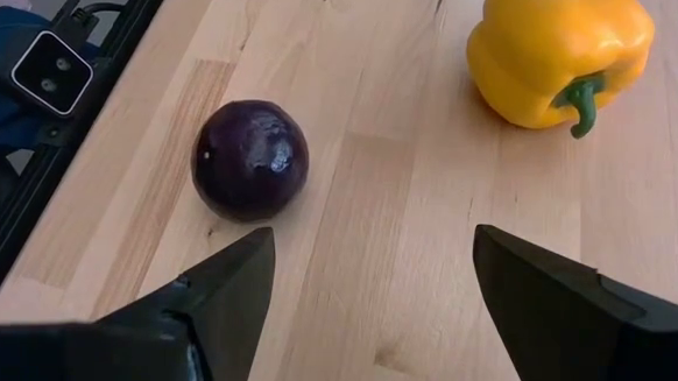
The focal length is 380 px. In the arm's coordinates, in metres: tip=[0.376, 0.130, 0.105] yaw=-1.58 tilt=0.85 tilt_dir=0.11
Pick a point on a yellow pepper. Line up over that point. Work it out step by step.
Yellow pepper: at (560, 40)
Spot straight below the gripper: (381, 310)
Error right in the picture ≈ 0.092 m
Error up in the picture ≈ 0.108 m
Picture right, in the arm's axes = (cos(yaw), sin(yaw)) = (cos(-1.58), sin(-1.58)) = (-0.009, -1.000)
Picture up, in the arm's axes = (-sin(yaw), cos(yaw)) = (1.000, -0.009)
Move = error right · picture right + error up · picture up = 0.092 · (-0.009, -1.000) + 0.108 · (1.000, -0.009) = (0.107, -0.093) m
Goal = tip + move = (0.376, 0.130) + (0.107, -0.093) = (0.483, 0.037) m
Distance to move = √(0.107² + (-0.093)²) = 0.142 m
Lined up before the move (within 0.02 m)? 0.142 ≥ 0.02, so no
